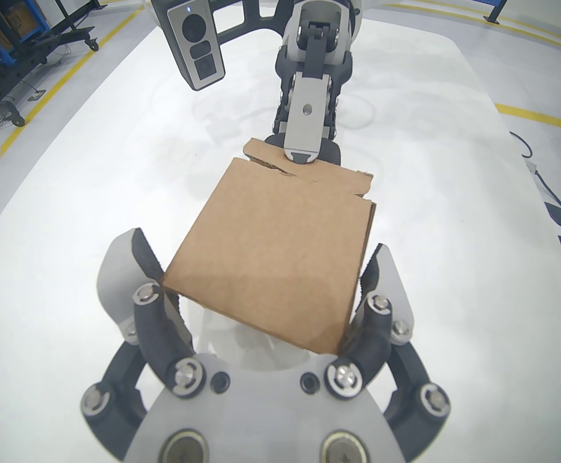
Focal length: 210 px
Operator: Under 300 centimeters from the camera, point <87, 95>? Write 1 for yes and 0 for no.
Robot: 1
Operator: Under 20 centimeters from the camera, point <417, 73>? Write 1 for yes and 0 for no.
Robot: 0
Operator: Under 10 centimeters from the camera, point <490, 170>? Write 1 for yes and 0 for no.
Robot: 0
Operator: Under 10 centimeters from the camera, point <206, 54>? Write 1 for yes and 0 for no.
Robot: 0
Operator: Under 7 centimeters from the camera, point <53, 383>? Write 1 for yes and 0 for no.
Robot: 0
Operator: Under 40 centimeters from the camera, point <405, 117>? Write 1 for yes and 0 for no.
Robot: 1
